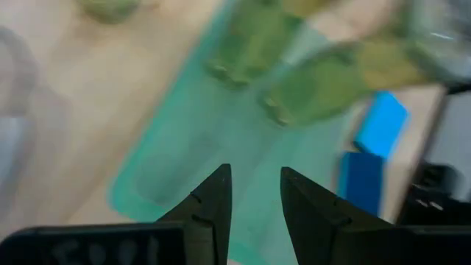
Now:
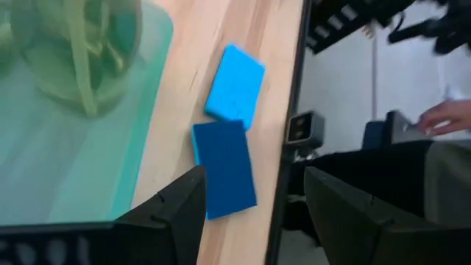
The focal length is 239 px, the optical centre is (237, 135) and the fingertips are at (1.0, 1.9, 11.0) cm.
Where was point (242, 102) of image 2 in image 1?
[384, 138]
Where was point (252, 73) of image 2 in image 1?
[397, 114]
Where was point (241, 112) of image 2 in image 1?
[382, 148]
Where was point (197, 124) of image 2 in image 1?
[349, 152]
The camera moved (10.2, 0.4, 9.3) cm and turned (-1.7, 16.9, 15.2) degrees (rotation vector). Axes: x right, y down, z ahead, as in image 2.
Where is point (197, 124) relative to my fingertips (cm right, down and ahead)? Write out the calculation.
In image 1: (349, 152)
Lens distortion: small
With the camera's turn undone = (349, 152) rotated by (1.7, -16.9, -15.2) degrees = (272, 125)
Shift in x = 272 - 197 = 75 px
Pixels from centre = 272 - 237 = 35 px
Depth = (focal length × move right - pixels from centre × move ahead) / shift = (239 × 10.2 - 35 × 9.3) / 75 = (2437.8 - 325.5) / 75 = 2112.3 / 75 = 28.2 cm
Right of the camera = (x - centre x) × depth / focal length = (197 - 237) × 28.2 / 239 = -4.7 cm
Down from the camera = (y - centre y) × depth / focal length = (124 - 135) × 28.2 / 239 = -1.3 cm
Offset = (right, down, depth) - fingertips = (-4.7, -1.3, 28.2) - (1.0, 1.9, 11.0) = (-5.7, -3.2, 17.2) cm
Would closing now pinch that exact spot? no
